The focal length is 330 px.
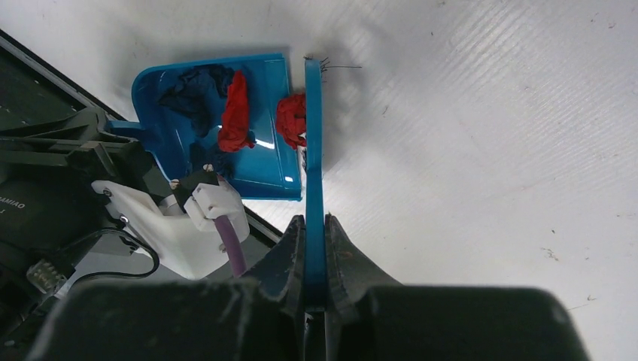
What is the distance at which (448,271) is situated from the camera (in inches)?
11.54

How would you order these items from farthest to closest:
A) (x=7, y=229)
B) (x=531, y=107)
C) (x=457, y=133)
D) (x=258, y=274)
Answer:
1. (x=457, y=133)
2. (x=531, y=107)
3. (x=7, y=229)
4. (x=258, y=274)

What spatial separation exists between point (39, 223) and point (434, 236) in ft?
0.869

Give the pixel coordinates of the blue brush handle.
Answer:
[314,158]

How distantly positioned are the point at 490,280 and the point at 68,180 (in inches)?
12.66

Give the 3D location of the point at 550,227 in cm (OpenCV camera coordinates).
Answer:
(16.9, 3.2, 23.6)

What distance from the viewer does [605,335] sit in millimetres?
284

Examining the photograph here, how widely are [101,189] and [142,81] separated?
103 millimetres

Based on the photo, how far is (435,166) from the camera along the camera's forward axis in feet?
0.768

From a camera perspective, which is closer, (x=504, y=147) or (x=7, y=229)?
(x=7, y=229)

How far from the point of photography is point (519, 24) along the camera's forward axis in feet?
0.557

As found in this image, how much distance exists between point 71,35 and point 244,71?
0.511ft

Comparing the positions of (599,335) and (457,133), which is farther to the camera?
(599,335)

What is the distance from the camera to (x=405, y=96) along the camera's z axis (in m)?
0.210

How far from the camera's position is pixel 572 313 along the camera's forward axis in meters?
0.280

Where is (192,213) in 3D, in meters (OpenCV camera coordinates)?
(-0.068, 0.016, 0.173)

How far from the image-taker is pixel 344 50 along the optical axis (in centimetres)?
20.4

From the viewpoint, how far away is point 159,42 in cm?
24.0
